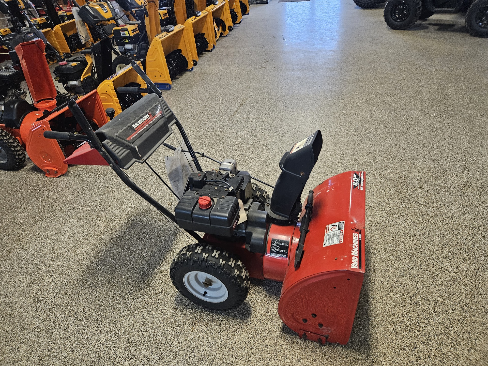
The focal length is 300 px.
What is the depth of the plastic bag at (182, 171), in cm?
146.5
